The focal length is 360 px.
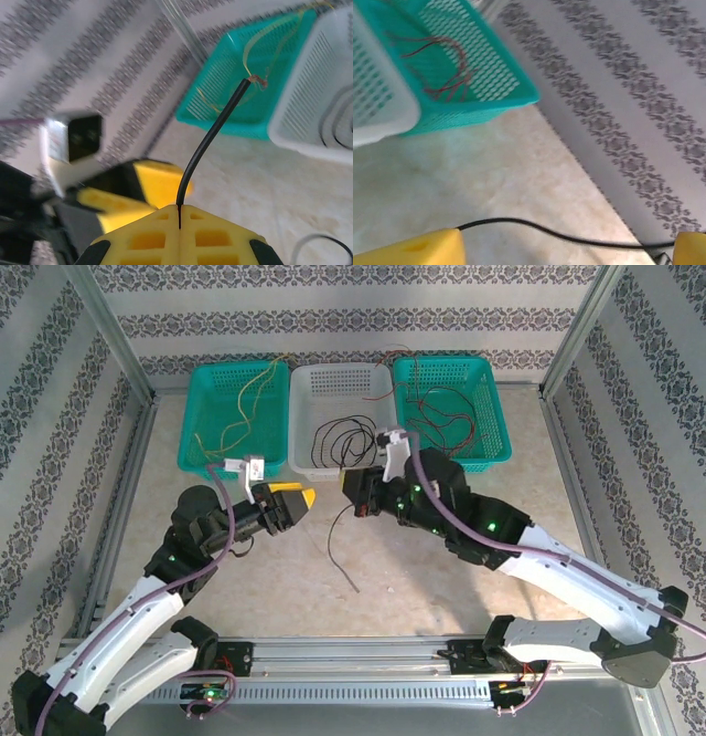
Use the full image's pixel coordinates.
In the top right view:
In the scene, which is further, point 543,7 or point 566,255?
point 543,7

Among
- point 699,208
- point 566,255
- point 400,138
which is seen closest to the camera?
point 400,138

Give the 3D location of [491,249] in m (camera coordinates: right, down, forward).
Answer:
(-0.049, 0.152, 0.475)

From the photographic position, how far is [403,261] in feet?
0.251

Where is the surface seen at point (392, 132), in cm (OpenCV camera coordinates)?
(-13.0, -0.1, 35.2)

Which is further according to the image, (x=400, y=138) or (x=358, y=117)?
(x=400, y=138)

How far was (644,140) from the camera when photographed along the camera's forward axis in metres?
0.763

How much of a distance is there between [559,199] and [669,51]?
0.378m

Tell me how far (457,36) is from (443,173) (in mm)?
290

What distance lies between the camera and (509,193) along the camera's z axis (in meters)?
0.569

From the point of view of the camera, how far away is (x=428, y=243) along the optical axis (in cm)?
8.6

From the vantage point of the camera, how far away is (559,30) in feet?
2.749

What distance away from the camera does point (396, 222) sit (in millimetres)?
415

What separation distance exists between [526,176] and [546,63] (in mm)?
351

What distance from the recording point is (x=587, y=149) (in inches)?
32.98

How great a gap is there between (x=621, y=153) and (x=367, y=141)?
58.6 centimetres

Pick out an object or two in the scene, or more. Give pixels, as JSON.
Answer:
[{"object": "black cable", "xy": [581, 241]}]

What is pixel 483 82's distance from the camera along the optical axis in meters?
0.652
